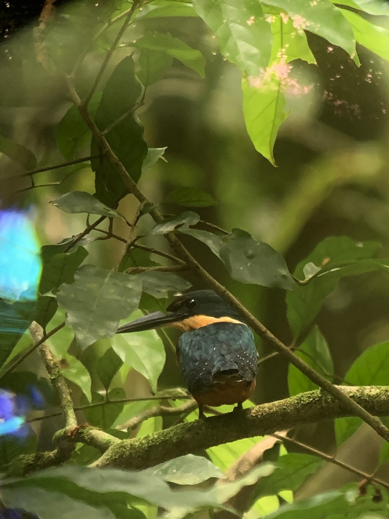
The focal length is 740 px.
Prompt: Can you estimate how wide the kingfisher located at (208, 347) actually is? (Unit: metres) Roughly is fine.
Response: 0.06

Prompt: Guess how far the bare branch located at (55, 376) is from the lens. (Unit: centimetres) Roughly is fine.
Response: 60

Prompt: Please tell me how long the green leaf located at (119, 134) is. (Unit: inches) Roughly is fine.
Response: 4

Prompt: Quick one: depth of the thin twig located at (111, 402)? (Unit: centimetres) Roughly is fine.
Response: 61

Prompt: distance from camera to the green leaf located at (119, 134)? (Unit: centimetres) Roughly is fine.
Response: 53

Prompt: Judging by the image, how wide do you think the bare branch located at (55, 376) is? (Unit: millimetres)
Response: 10

